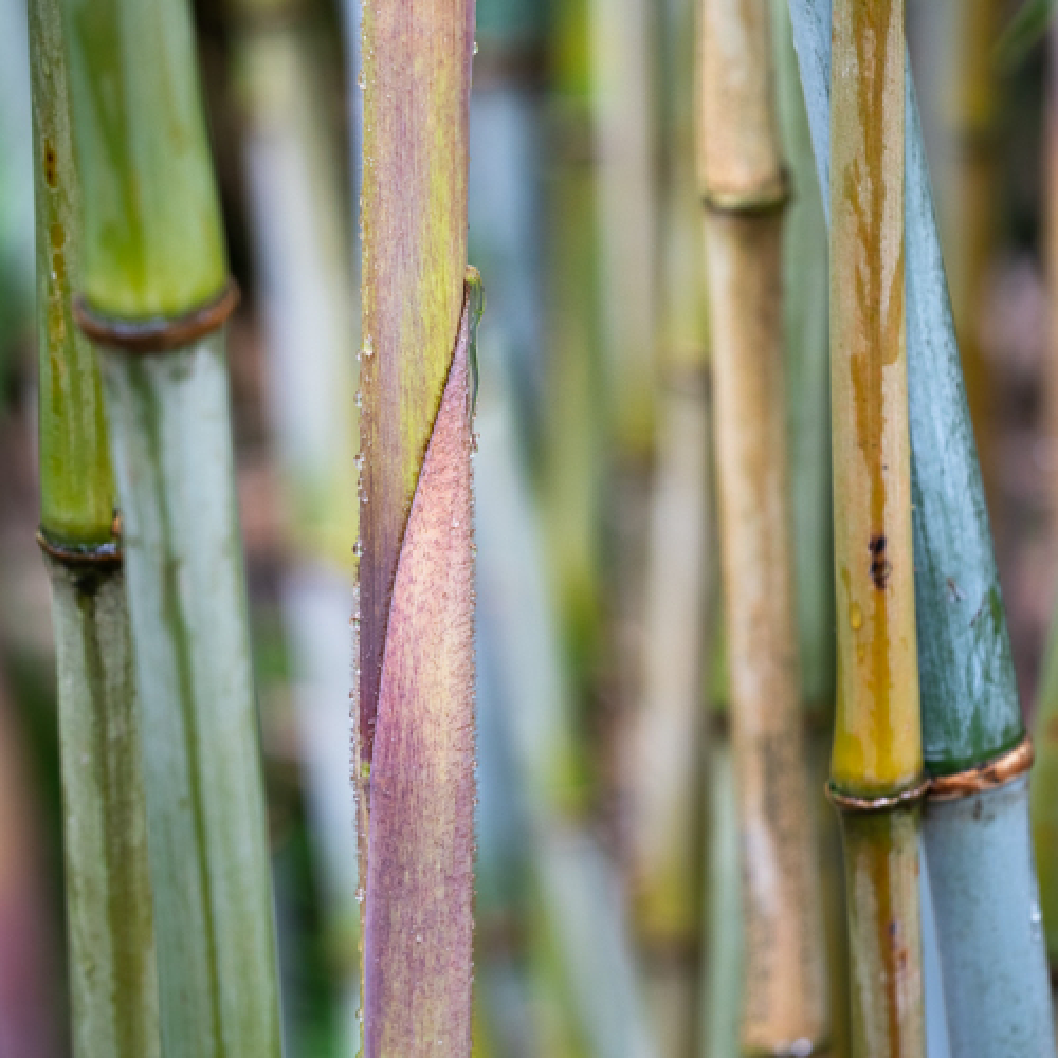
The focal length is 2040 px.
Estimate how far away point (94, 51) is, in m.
0.232
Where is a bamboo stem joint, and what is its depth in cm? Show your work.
Pixel: (157, 326)
Endpoints: (85, 333), (233, 309)
Span in the image = √((233 − 85)² + (333 − 309)²) = 150 px
Physical span ≈ 1.8 cm
Depth = focal length × physical span ÷ span in the image = 2040 × 1.8 ÷ 150 = 24.5 cm
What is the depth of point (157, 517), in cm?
25.1
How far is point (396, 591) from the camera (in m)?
0.235
